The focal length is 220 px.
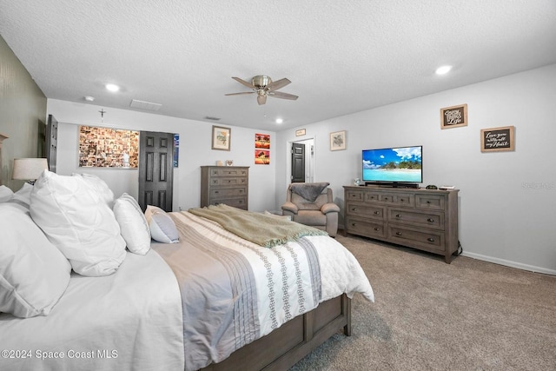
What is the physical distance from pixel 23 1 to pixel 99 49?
24.8 inches

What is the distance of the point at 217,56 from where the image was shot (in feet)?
8.07

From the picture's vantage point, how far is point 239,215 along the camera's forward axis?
93.3 inches

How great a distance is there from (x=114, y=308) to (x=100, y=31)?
2.46m

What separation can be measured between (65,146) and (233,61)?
375cm

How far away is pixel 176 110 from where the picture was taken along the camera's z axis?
4.52m

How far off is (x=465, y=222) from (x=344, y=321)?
2867 mm

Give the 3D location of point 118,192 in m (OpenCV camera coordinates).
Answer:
(-3.23, 0.14, 4.45)

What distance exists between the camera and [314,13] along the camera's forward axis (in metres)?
1.81

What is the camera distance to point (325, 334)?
153 cm

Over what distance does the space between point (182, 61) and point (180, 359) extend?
111 inches

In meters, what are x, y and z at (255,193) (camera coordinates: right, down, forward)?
(-0.64, 0.22, 6.31)

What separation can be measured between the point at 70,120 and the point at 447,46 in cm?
578

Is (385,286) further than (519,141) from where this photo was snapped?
No

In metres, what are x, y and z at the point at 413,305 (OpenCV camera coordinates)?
(1.25, 1.11, 2.03)

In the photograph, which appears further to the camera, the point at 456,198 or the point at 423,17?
the point at 456,198

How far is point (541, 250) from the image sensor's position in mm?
2709

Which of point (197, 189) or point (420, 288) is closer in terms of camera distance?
point (420, 288)

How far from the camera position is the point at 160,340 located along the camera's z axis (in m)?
0.91

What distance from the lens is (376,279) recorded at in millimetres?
2520

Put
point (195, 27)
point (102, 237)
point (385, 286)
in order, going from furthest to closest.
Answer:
point (385, 286) > point (195, 27) > point (102, 237)

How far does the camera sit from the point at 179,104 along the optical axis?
413 cm

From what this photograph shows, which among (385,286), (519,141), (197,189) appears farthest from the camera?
(197,189)
